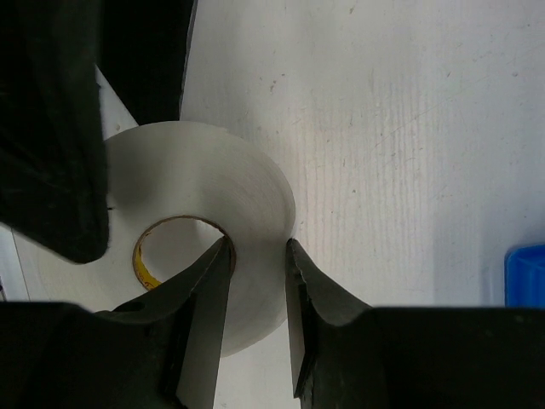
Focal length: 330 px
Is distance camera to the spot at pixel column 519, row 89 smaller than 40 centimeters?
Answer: Yep
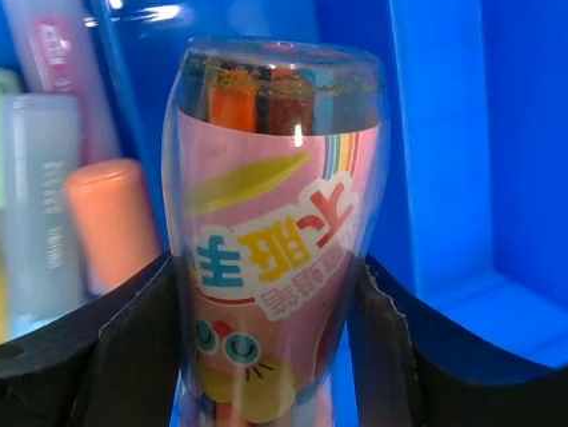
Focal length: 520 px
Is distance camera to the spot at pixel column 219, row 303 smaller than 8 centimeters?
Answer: Nope
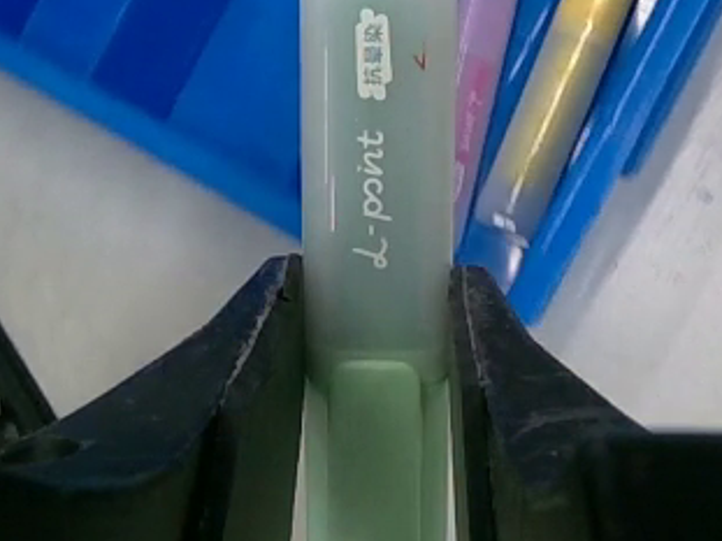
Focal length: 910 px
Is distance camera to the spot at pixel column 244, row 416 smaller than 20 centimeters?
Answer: Yep
